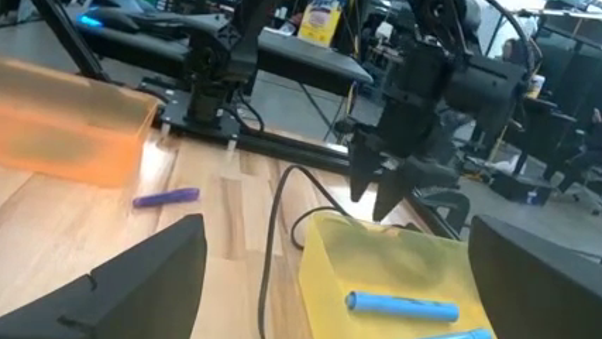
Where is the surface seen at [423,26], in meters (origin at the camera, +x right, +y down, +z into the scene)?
(0.136, -0.159, 0.503)

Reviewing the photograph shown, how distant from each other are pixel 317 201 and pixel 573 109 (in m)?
4.909

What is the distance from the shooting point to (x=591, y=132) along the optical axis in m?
4.657

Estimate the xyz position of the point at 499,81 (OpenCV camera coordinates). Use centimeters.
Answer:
(20.8, -9.2, 47.5)

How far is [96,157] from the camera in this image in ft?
1.610

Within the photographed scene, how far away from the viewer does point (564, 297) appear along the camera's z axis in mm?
76

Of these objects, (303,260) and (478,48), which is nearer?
(303,260)

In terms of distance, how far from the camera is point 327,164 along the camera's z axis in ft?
2.667

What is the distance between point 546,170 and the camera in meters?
4.746

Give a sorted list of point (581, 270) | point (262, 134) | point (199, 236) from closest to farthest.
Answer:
point (581, 270)
point (199, 236)
point (262, 134)

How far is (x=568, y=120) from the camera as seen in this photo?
4.562 metres

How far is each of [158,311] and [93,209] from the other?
422mm

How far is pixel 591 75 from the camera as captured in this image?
15.143ft

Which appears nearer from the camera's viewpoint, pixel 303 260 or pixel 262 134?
pixel 303 260

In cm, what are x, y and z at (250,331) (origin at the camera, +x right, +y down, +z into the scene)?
(-4.1, 12.9, 36.9)

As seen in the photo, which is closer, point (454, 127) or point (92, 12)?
point (454, 127)

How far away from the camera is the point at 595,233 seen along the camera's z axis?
4.250 meters

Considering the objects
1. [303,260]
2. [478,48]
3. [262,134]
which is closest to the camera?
[303,260]

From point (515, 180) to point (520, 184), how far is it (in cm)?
6.4

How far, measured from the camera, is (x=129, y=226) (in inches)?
17.60

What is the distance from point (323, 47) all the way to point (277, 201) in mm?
949

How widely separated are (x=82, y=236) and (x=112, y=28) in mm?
777

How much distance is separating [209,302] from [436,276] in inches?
10.02
